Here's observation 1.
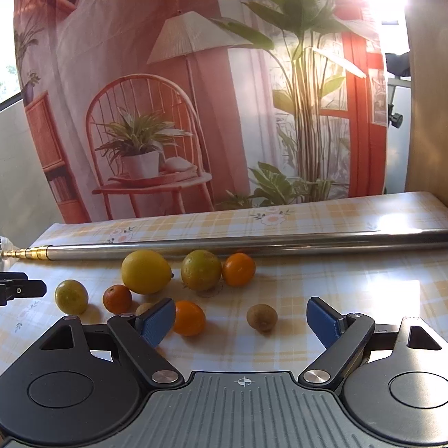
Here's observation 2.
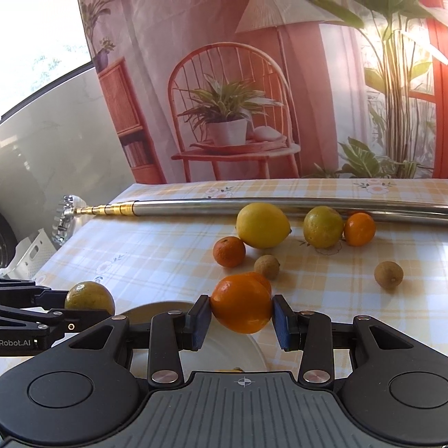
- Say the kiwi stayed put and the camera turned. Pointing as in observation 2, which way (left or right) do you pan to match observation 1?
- right
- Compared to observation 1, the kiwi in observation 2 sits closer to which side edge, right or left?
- right
